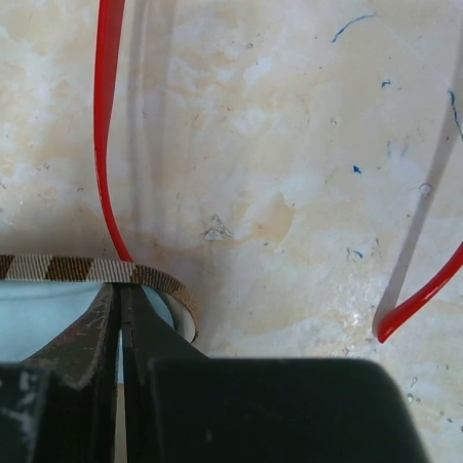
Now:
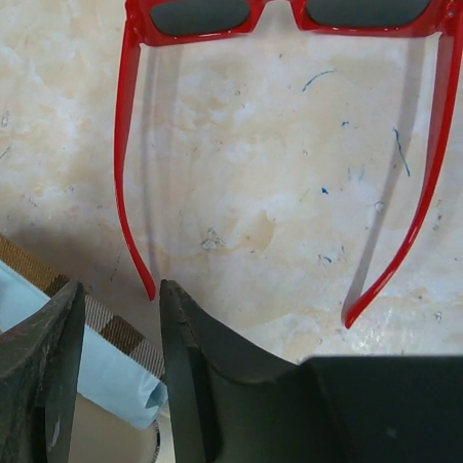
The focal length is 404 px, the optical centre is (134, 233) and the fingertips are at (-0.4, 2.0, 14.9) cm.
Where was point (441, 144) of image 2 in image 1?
out of view
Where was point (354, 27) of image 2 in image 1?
out of view
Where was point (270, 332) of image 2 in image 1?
[285, 340]
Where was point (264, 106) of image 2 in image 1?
[283, 62]
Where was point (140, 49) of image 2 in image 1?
out of view
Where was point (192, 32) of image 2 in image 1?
out of view
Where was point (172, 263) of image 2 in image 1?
[168, 256]
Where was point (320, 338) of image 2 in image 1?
[347, 348]
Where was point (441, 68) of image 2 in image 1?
out of view
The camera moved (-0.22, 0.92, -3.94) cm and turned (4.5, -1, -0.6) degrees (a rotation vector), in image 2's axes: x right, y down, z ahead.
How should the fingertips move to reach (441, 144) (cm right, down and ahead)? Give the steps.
In image 1: out of view, so can't triangulate
Depth ≈ 18.8 cm
Right of the camera ≈ 14.5 cm
Down from the camera ≈ -4.2 cm
Offset = (right, down, depth) - fingertips = (14.5, -4.2, 18.8) - (-0.4, 2.0, 14.9) = (14.9, -6.2, 3.9) cm
Between the fingers? no
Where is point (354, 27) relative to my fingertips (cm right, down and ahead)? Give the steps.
In image 1: out of view, so can't triangulate
Depth ≈ 19.6 cm
Right of the camera ≈ 10.9 cm
Down from the camera ≈ -10.2 cm
Offset = (right, down, depth) - fingertips = (10.9, -10.2, 19.6) - (-0.4, 2.0, 14.9) = (11.3, -12.2, 4.7) cm
Between the fingers? no
